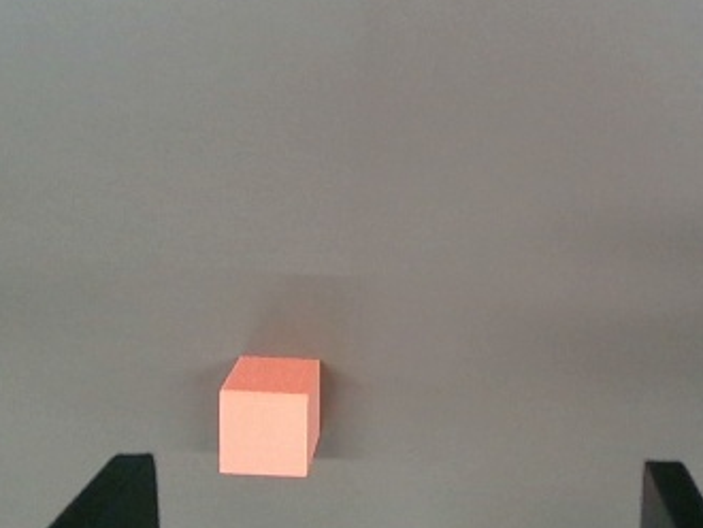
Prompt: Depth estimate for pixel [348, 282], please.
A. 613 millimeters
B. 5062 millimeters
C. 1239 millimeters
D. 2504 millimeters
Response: A.

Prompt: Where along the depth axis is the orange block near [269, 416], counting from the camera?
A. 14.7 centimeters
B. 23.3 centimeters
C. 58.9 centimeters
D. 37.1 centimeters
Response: C.

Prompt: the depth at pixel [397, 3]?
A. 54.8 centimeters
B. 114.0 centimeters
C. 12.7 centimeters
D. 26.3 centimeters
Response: A.

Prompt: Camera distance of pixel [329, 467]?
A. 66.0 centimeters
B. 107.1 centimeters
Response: A.

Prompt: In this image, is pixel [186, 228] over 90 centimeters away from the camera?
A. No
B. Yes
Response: A.

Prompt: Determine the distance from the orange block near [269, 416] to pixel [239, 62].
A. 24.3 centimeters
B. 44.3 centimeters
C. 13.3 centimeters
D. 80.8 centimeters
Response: A.

